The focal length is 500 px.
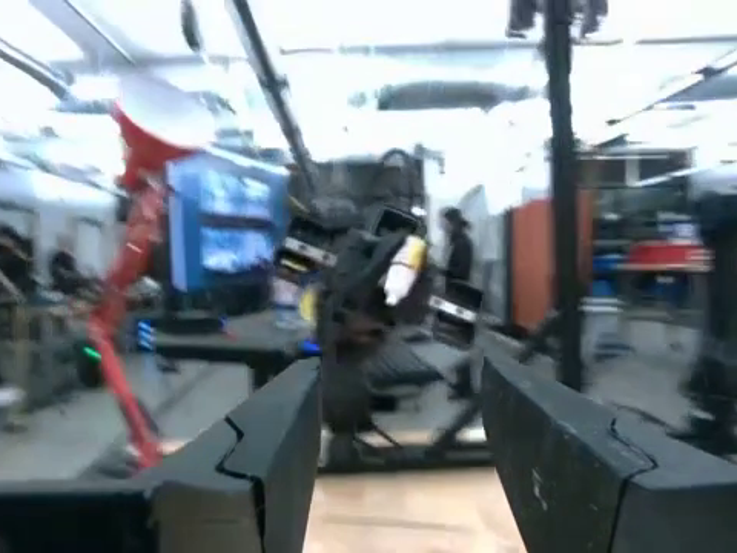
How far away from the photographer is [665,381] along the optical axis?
149.30 inches

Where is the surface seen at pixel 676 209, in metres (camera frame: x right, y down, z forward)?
(3.013, -0.654, 4.950)

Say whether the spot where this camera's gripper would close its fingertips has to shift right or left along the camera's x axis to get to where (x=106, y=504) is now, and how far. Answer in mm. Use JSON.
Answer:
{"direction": "left", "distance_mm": 25}

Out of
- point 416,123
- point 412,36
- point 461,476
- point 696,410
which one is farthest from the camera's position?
point 416,123

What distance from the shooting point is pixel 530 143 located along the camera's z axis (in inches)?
184.40

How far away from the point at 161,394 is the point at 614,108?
445.1 cm

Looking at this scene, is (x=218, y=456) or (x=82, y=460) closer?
(x=218, y=456)

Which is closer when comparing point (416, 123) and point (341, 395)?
point (341, 395)

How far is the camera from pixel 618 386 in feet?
12.242

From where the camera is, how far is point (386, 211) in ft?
1.433

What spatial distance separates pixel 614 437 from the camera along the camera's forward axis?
6.8cm

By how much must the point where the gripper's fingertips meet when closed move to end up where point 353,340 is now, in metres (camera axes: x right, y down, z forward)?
(-0.021, 0.041, 0.370)

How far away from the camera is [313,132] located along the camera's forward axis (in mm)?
4444

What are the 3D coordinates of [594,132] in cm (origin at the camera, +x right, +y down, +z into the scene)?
(204.0, -129.5, 455.1)

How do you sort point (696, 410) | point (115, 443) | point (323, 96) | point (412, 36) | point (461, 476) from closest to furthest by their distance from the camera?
point (461, 476)
point (696, 410)
point (115, 443)
point (412, 36)
point (323, 96)

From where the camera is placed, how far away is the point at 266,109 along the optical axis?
4.141m

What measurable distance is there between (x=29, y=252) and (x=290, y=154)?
2.332m

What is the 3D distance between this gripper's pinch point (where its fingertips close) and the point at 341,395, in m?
0.669

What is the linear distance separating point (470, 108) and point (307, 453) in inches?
177.65

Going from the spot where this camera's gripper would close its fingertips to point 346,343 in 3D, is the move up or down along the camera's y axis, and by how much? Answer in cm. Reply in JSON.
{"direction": "down", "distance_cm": 4.5}

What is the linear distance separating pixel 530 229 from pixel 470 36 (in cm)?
166.3

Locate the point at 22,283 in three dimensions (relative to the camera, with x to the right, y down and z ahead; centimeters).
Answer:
(-277.3, 5.5, 385.1)

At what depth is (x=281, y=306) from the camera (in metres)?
1.353

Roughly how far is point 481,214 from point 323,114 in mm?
1762

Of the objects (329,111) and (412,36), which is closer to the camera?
(412,36)

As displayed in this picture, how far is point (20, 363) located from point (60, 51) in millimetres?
2421

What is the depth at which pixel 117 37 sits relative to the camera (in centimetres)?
365.6
